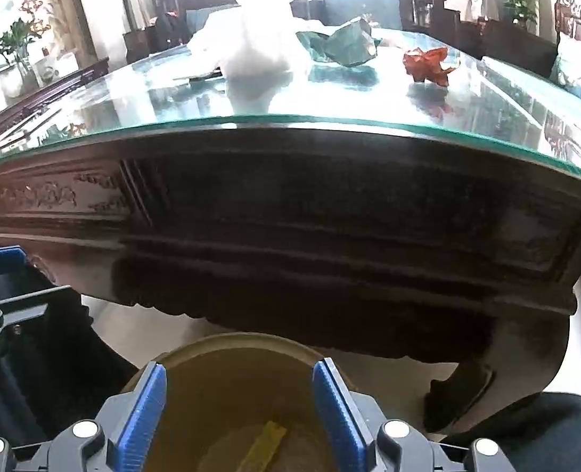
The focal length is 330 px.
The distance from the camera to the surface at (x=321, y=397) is 10.2cm.
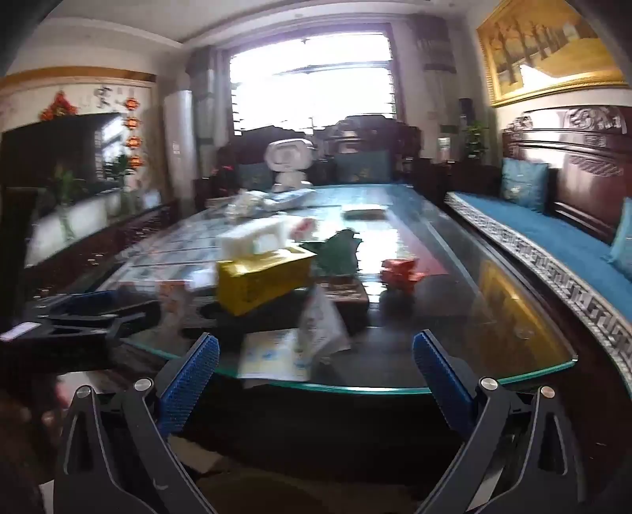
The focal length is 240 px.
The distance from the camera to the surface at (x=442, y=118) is 185.9cm.
